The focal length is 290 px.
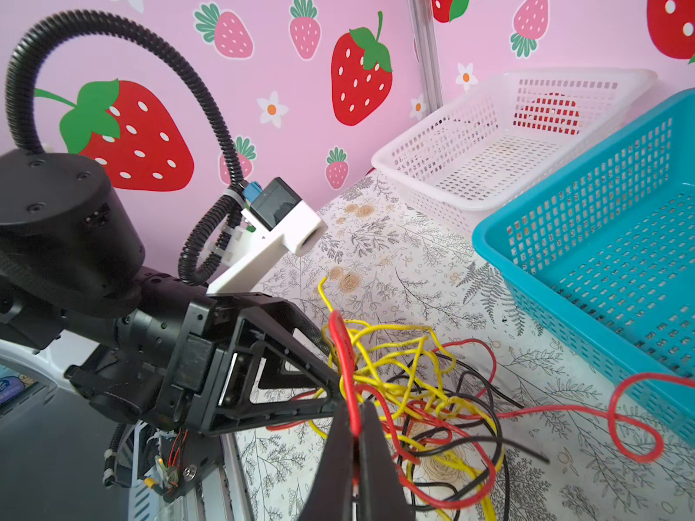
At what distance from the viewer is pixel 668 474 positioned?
216 millimetres

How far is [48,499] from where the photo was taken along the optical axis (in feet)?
1.33

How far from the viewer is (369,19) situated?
2.028 ft

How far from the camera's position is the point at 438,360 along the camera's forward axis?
1.104 feet

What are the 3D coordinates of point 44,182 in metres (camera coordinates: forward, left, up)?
(0.147, 0.148, 0.036)

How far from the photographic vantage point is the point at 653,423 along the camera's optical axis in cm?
23.6

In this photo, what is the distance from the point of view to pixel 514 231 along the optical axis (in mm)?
315

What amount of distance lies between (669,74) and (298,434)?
680 mm

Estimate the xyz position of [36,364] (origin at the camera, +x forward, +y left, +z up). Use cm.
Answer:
(29.5, 30.0, -9.4)

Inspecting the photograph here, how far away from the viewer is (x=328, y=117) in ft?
2.18

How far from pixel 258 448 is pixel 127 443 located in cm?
21.4

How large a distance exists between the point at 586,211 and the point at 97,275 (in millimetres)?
462

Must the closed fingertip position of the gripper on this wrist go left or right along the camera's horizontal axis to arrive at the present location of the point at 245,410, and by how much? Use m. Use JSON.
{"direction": "left", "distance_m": 0.059}

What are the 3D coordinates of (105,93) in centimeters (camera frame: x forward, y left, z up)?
(47.3, 38.5, 25.1)

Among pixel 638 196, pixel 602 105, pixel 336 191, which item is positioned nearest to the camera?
pixel 638 196

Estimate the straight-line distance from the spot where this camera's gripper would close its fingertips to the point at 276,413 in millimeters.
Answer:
93

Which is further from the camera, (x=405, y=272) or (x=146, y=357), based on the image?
(x=405, y=272)

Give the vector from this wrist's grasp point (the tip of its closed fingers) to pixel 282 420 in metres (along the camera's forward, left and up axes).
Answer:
(0.075, 0.039, -0.038)

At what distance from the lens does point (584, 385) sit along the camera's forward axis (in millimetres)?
271

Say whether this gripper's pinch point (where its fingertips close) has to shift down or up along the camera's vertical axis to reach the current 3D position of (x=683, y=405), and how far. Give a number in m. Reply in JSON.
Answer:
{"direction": "down", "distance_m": 0.029}

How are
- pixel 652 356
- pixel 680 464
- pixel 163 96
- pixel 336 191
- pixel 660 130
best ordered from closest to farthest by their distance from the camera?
1. pixel 680 464
2. pixel 652 356
3. pixel 660 130
4. pixel 163 96
5. pixel 336 191

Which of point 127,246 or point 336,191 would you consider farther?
point 336,191

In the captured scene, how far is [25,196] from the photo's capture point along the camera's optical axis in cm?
14.0

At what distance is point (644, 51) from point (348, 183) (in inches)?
22.39

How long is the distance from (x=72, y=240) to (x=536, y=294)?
0.30 metres

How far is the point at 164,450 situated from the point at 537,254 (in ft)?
1.67

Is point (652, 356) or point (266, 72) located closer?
point (652, 356)
